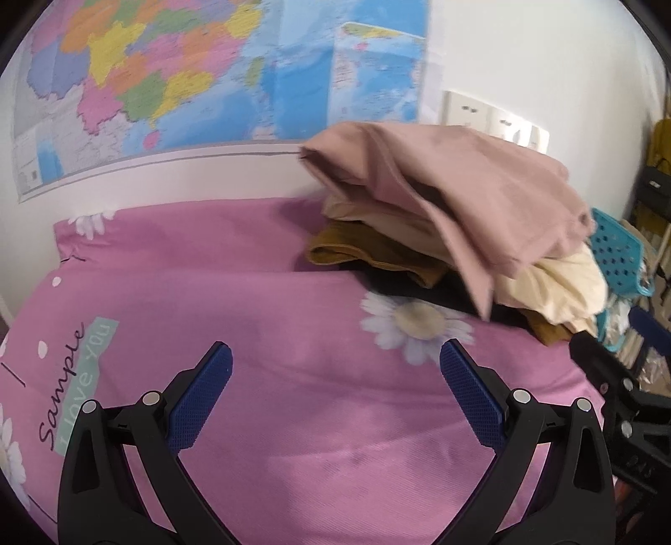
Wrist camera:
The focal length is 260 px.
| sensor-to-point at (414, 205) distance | 20.8 cm. |
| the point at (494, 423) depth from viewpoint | 6.2 cm. |
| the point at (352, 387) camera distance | 22.7 cm. |
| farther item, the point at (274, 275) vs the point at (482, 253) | The point at (274, 275). |
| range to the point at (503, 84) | 26.9 cm. |
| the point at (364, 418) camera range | 20.3 cm. |
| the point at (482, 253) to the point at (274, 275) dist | 25.0 cm. |
